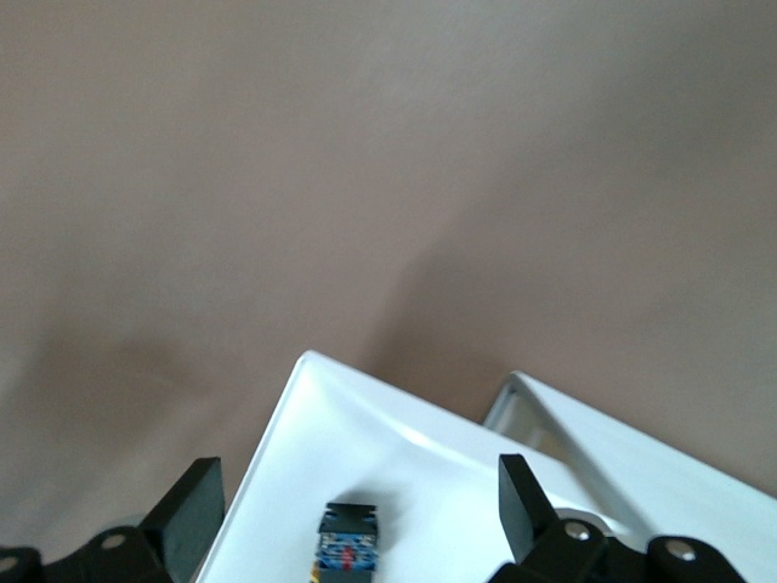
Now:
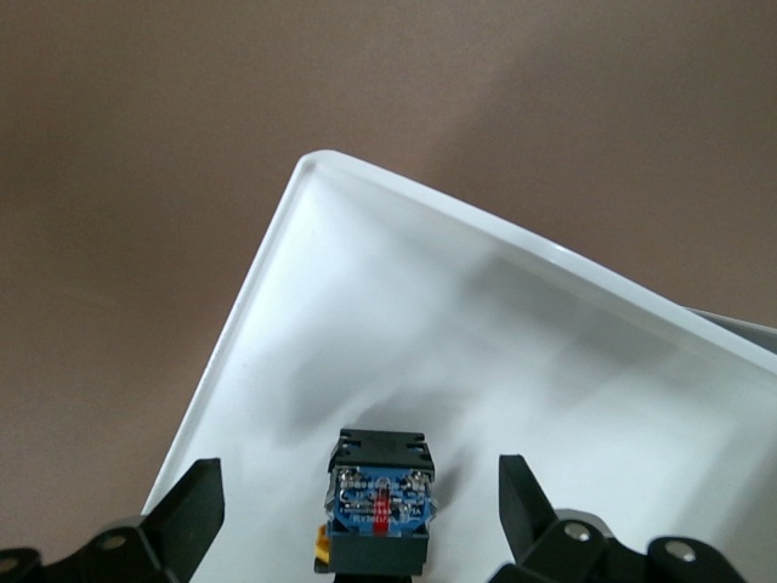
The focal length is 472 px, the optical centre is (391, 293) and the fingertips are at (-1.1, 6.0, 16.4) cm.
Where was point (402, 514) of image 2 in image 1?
[358, 559]
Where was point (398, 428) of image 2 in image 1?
[361, 502]
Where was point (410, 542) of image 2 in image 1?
[363, 575]
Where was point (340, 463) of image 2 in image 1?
[324, 531]
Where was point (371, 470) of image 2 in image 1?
[341, 535]
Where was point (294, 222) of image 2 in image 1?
[297, 392]
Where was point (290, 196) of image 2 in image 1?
[296, 376]
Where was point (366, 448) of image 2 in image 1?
[339, 518]
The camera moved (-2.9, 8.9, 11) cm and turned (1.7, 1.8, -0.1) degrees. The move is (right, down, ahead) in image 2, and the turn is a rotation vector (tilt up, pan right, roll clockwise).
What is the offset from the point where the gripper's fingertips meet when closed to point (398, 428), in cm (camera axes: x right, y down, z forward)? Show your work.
Same point in image 1: (361, 502)
Lens distortion: small
Corrected for the turn = (361, 502) rotated by (-1.7, -1.8, 0.1) degrees = (345, 519)
Parallax in y = 519 - 428 = 91 px
Pixels from centre = 519 - 293 = 226 px
Depth = (focal length · move down - pixels from centre · move ahead) / parallax = (472 · 8.9 - 226 · 11) / 91 = (4200.8 - 2486) / 91 = 1714.8 / 91 = 18.8 cm
Right of the camera = (x - centre x) · depth / focal length = (398 - 391) · 18.8 / 472 = 0.3 cm
Down from the camera = (y - centre y) · depth / focal length = (428 - 293) · 18.8 / 472 = 5.4 cm
From the fingertips = (right, down, depth) - fingertips = (0.3, 5.4, 18.8) - (-1.1, 6.0, 16.4) = (1.4, -0.6, 2.4) cm
Between the fingers? no
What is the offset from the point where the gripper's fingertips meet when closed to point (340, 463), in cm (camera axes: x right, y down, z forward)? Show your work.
Same point in image 1: (324, 531)
Lens distortion: small
Corrected for the turn = (324, 531) rotated by (-1.7, -1.8, 0.1) degrees = (307, 550)
Parallax in y = 550 - 463 = 87 px
Pixels from centre = 550 - 293 = 257 px
Depth = (focal length · move down - pixels from centre · move ahead) / parallax = (472 · 8.9 - 257 · 11) / 87 = (4200.8 - 2827) / 87 = 1373.8 / 87 = 15.8 cm
Right of the camera = (x - centre x) · depth / focal length = (340 - 391) · 15.8 / 472 = -1.7 cm
Down from the camera = (y - centre y) · depth / focal length = (463 - 293) · 15.8 / 472 = 5.7 cm
From the fingertips = (right, down, depth) - fingertips = (-1.7, 5.7, 15.8) - (-1.1, 6.0, 16.4) = (-0.6, -0.3, -0.6) cm
Between the fingers? yes
